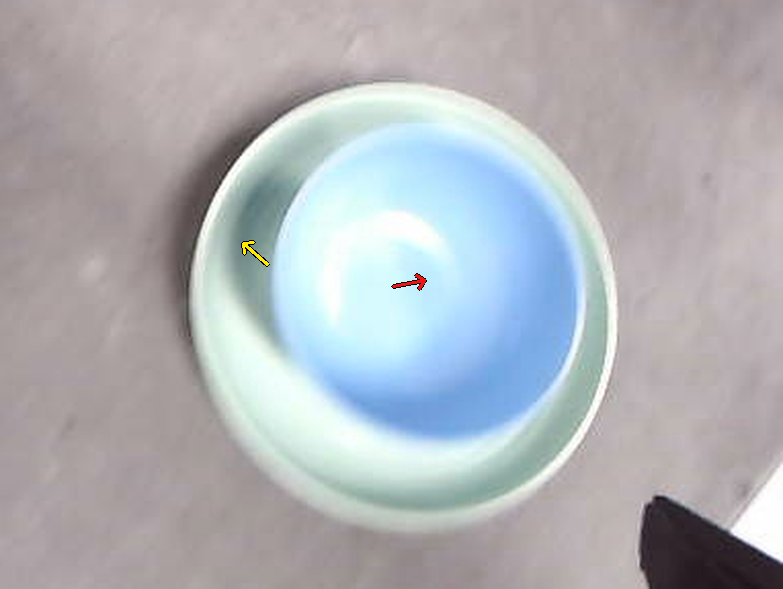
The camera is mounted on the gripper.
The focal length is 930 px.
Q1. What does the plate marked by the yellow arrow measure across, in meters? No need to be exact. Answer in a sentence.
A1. The breadth of the plate marked by the yellow arrow is about 0.20 m.

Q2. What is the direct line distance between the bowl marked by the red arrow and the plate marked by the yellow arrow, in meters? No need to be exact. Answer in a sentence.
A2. The bowl marked by the red arrow and the plate marked by the yellow arrow are 0.09 m apart.

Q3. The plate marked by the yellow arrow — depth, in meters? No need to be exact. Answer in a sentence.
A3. The photo places the plate marked by the yellow arrow at a depth of 0.42 m.

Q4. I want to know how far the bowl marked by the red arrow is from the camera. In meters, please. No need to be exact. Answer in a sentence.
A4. The bowl marked by the red arrow sits 0.44 m from the camera.

